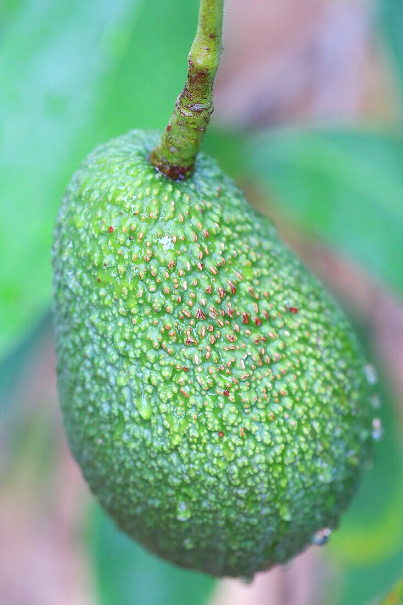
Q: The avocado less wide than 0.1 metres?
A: Yep.
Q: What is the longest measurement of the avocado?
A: About 0.100 metres, I think.
